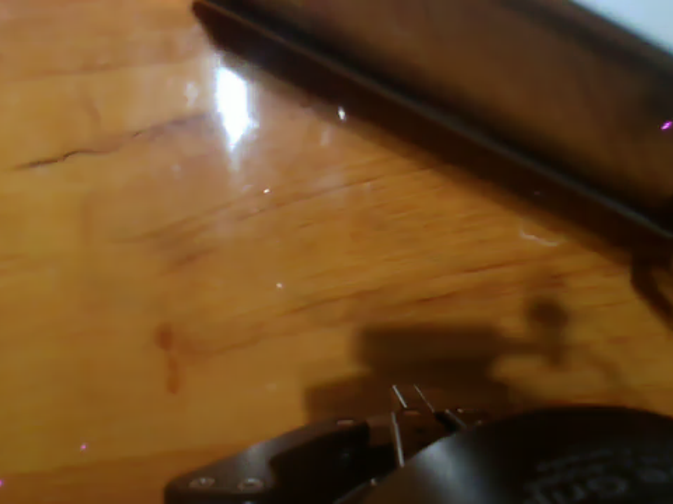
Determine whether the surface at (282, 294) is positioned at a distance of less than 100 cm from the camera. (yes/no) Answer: Yes
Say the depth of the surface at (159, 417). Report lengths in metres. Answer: About 0.451 m.
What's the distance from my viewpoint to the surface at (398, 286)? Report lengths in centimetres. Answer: Estimated at 45.8 cm.
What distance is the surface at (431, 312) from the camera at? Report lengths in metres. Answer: The surface at (431, 312) sits about 0.461 m away.
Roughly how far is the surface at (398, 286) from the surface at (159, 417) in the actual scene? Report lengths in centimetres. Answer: Around 19.7 cm, point to point.
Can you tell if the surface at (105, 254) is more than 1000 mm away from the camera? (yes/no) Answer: No
